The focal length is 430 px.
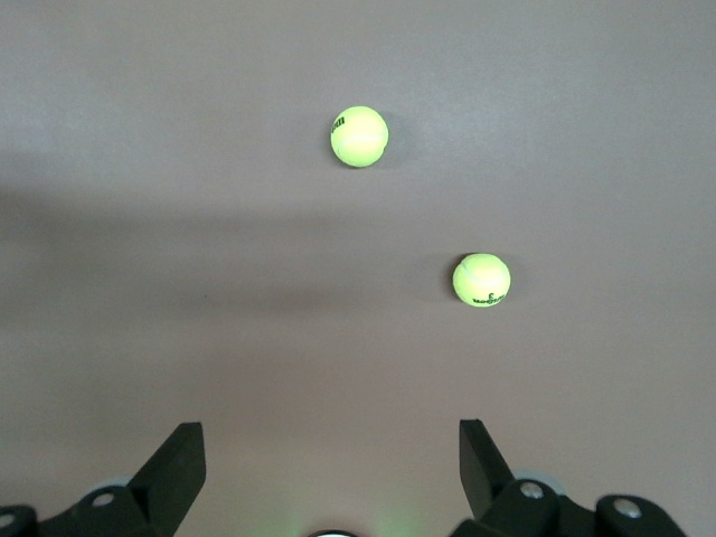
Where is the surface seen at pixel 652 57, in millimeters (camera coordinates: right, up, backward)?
(347, 253, -509)

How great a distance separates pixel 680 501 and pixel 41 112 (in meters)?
1.051

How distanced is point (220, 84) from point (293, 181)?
0.145m

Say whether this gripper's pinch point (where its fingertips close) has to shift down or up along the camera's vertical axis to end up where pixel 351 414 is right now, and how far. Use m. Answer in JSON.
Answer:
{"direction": "down", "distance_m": 0.150}

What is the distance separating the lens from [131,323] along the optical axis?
23.74 inches

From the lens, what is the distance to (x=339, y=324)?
59.7 centimetres

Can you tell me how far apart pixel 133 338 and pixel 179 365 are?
7.4 centimetres

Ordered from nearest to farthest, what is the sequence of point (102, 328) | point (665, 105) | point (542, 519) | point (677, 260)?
point (542, 519) < point (665, 105) < point (677, 260) < point (102, 328)

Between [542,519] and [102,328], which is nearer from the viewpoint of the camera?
[542,519]

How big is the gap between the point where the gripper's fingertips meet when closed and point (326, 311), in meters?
0.431

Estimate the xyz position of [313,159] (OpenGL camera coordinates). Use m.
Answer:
(-0.059, 0.140, -0.546)

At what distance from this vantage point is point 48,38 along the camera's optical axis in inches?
20.40

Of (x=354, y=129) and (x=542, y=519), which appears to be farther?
(x=354, y=129)

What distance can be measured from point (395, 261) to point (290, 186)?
0.168m

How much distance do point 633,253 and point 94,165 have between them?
711mm

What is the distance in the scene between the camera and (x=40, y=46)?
52.0 cm

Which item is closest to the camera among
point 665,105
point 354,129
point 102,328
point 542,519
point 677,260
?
point 542,519

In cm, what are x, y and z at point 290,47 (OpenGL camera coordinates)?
(-8.4, 26.7, -51.5)

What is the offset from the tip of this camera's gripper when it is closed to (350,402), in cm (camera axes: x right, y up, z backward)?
(-0.3, -13.1, -46.1)

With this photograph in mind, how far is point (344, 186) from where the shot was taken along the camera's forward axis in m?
0.553

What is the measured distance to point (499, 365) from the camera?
60.8 cm

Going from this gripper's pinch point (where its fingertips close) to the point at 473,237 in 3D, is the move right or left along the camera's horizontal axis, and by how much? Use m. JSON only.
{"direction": "right", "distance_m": 0.159}

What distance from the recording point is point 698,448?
0.632 metres

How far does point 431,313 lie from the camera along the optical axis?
59.2 cm

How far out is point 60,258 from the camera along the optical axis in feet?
1.911

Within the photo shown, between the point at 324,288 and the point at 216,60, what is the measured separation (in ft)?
1.023
